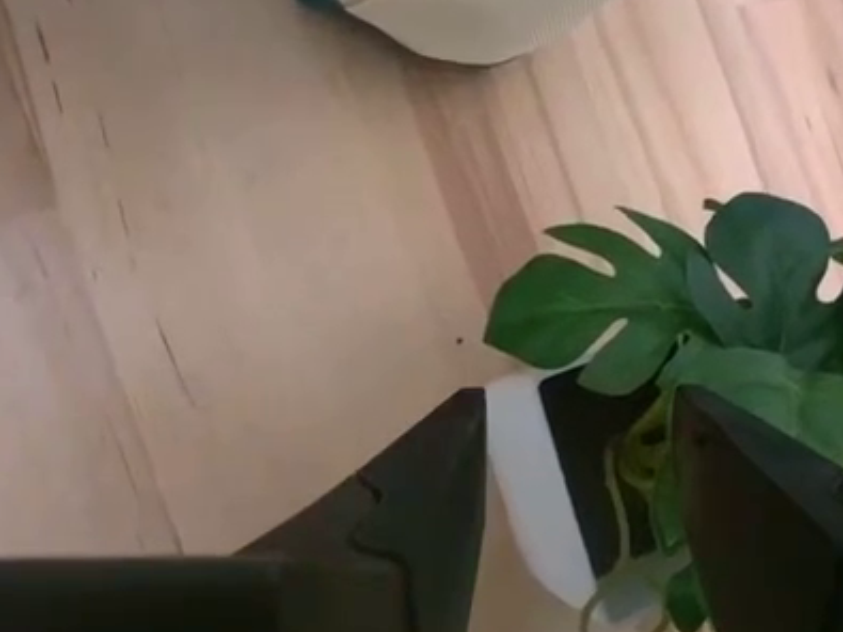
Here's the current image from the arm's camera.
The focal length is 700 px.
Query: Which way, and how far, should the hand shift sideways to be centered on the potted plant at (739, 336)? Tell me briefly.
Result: 34 millimetres to the right, roughly.
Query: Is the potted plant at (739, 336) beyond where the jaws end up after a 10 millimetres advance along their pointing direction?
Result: Yep.
